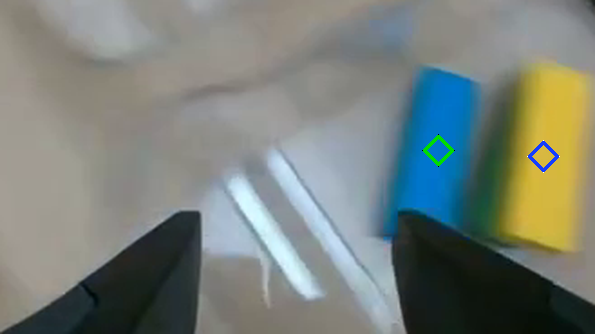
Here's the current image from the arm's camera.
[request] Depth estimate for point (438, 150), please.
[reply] 24.9 centimeters
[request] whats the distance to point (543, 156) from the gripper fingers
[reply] 16.9 centimeters
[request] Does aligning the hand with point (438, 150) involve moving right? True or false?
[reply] True
